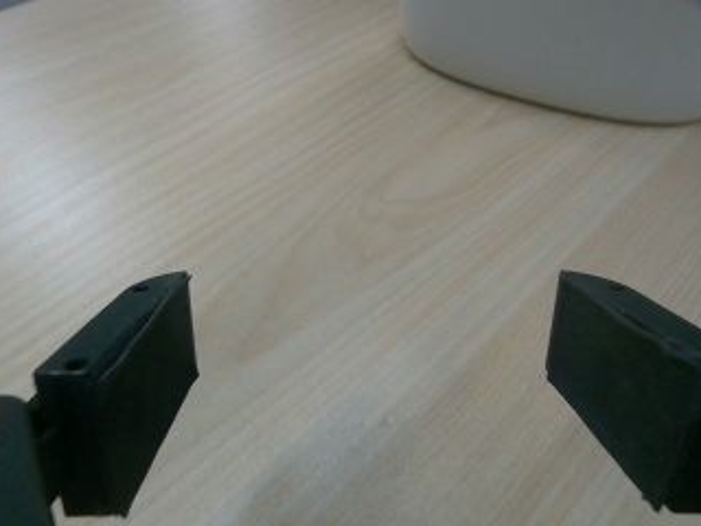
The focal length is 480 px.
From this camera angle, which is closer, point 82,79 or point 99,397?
point 99,397

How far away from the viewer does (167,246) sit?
18.8 cm

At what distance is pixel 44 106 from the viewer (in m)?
0.253

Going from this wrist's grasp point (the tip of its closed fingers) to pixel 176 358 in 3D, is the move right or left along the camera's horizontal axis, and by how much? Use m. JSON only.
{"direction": "left", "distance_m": 0.037}

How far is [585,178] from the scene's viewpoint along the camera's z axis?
8.14 inches

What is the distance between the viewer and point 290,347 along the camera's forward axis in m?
0.159

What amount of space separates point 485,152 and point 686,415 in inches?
6.74

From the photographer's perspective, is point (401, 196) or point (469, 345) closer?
point (469, 345)

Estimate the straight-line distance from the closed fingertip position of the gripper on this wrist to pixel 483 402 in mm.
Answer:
58

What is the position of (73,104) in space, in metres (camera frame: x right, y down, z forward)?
(-0.151, -0.087, 0.253)

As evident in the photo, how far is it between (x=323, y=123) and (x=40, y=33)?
0.220 metres

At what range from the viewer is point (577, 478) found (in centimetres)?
13.2

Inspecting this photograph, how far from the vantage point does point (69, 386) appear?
59mm

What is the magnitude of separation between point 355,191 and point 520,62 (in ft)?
0.337

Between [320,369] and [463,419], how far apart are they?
4.6 cm

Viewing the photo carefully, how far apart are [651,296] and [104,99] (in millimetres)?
274

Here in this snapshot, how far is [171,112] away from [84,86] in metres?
0.064

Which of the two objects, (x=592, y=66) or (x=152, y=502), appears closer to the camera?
(x=152, y=502)

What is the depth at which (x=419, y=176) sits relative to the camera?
8.27 inches

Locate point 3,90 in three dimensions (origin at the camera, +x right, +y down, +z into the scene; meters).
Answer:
(-0.199, -0.098, 0.264)

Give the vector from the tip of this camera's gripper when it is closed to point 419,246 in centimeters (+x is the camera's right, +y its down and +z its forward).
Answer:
(2.1, -1.4, 7.1)

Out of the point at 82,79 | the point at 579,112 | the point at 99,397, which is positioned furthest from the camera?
the point at 82,79

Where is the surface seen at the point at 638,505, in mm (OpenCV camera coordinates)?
(76, 64, 127)

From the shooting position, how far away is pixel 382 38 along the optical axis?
0.944ft

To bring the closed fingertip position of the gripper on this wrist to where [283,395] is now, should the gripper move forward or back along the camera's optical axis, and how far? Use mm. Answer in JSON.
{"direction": "forward", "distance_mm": 34}

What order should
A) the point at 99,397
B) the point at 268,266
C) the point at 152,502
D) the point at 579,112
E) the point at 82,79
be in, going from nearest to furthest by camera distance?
the point at 99,397 < the point at 152,502 < the point at 268,266 < the point at 579,112 < the point at 82,79

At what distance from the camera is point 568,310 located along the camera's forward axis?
0.087 metres
